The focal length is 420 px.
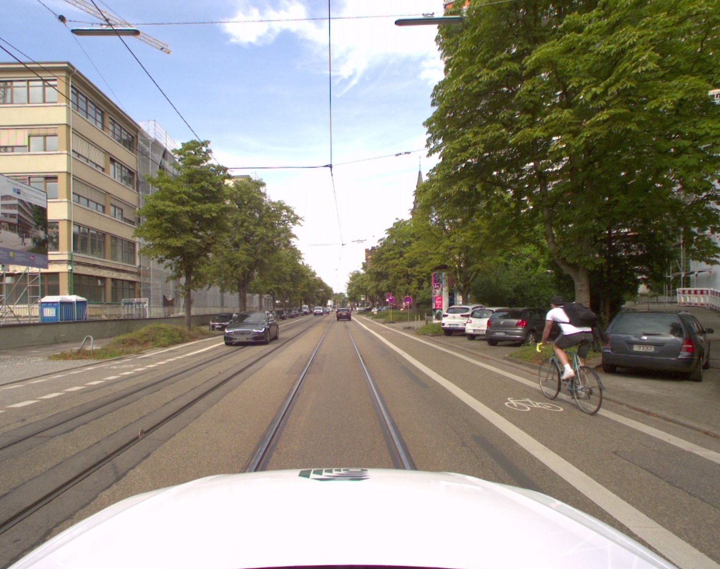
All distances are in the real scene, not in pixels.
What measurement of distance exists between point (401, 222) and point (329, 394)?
39374mm

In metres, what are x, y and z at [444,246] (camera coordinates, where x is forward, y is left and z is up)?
(26.12, -4.99, 2.20)

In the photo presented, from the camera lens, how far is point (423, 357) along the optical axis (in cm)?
1313

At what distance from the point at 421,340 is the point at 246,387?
12998 millimetres

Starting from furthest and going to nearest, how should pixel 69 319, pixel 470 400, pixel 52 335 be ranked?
pixel 69 319, pixel 52 335, pixel 470 400

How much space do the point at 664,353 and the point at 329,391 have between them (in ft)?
21.8

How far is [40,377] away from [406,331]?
21.6m

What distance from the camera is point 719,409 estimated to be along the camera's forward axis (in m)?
6.59

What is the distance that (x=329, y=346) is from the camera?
54.5 feet

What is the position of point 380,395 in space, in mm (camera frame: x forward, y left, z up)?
(7256, -320, -1896)

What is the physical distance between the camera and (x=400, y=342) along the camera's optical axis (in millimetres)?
18816

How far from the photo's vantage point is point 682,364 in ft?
28.0

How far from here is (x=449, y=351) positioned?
15.0 metres

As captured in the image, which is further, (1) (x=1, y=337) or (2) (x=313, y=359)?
(1) (x=1, y=337)

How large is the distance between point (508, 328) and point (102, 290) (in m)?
37.2

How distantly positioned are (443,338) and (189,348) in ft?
39.1

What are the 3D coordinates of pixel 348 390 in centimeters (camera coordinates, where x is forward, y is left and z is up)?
(761, 24, -191)

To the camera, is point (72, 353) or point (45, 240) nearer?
point (72, 353)

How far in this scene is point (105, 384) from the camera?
852 centimetres

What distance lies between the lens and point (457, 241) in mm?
24072

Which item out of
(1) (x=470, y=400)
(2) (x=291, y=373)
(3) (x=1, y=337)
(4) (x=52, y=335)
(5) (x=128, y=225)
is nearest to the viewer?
(1) (x=470, y=400)

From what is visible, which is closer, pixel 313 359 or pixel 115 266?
pixel 313 359

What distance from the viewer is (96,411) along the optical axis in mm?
5961
